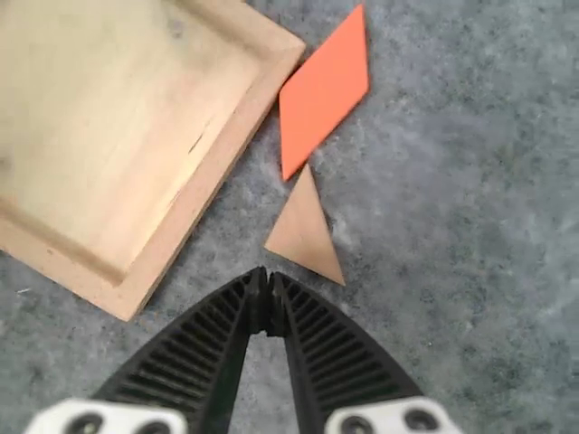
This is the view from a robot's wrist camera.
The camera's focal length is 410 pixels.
Judging by eye, the spot at pixel (57, 61) is 15.3 cm from the camera.
The segment joining the spot at pixel (412, 259) and the spot at pixel (343, 382) has a length of 9.0 cm.
The spot at pixel (187, 199) lies at roughly 14.8 cm from the camera.
Of the spot at pixel (514, 383) and the spot at pixel (343, 382), the camera is farther from the spot at pixel (514, 383).
Looking through the camera, the spot at pixel (83, 145) is about 15.2 cm away.
The z-distance from the camera to the spot at pixel (412, 259) is 16.5 cm.
